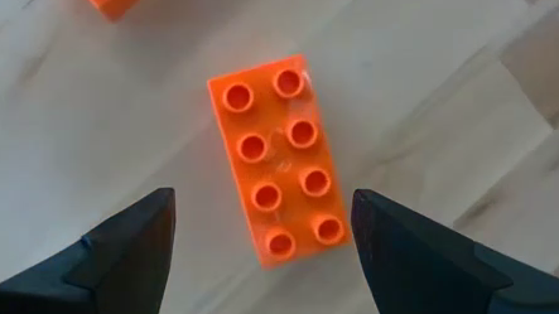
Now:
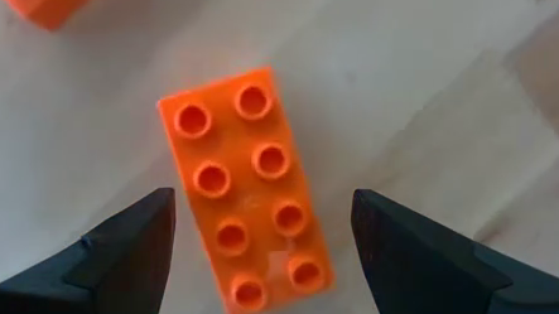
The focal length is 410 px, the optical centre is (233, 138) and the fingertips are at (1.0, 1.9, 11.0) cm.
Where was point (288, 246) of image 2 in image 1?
[314, 205]
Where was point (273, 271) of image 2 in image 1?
[300, 226]
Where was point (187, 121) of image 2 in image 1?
[233, 98]
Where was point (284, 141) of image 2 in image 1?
[313, 117]
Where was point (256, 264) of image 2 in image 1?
[287, 219]
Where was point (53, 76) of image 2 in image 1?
[113, 60]
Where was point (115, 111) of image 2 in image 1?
[165, 91]
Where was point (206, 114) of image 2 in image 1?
[249, 92]
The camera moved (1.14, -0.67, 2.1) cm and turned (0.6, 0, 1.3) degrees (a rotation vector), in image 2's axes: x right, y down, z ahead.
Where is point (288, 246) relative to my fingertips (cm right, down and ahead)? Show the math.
Match in image 1: (314, 205)
Lens distortion: small
Without the rotation = (314, 205) rotated by (-0.6, 0, -1.3) degrees = (316, 208)
Parallax in y = 208 - 246 = -38 px
Pixels from centre = 208 - 138 = 70 px
Depth = (focal length * move down - pixels from centre * move ahead) / parallax = (410 * (-0.67) - 70 * 2.1) / (-38) = (-274.7 - 147) / (-38) = -421.7 / (-38) = 11.1 cm
Right of the camera = (x - centre x) * depth / focal length = (288 - 233) * 11.1 / 410 = 1.5 cm
Down from the camera = (y - centre y) * depth / focal length = (246 - 138) * 11.1 / 410 = 2.9 cm
Offset = (right, down, depth) - fingertips = (1.5, 2.9, 11.1) - (1.0, 1.9, 11.0) = (0.5, 1.0, 0.1) cm
Would closing now pinch that exact spot? maybe
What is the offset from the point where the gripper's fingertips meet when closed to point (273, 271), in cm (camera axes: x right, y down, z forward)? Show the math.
Match in image 1: (300, 226)
Lens distortion: small
Without the rotation = (300, 226) rotated by (-0.6, 0, -1.3) degrees = (302, 229)
Parallax in y = 229 - 271 = -42 px
Pixels from centre = 229 - 138 = 91 px
Depth = (focal length * move down - pixels from centre * move ahead) / parallax = (410 * (-0.67) - 91 * 2.1) / (-42) = (-274.7 - 191.1) / (-42) = -465.8 / (-42) = 11.1 cm
Right of the camera = (x - centre x) * depth / focal length = (273 - 233) * 11.1 / 410 = 1.1 cm
Down from the camera = (y - centre y) * depth / focal length = (271 - 138) * 11.1 / 410 = 3.6 cm
Offset = (right, down, depth) - fingertips = (1.1, 3.6, 11.1) - (1.0, 1.9, 11.0) = (0.1, 1.7, 0.1) cm
Would closing now pinch that exact spot? maybe
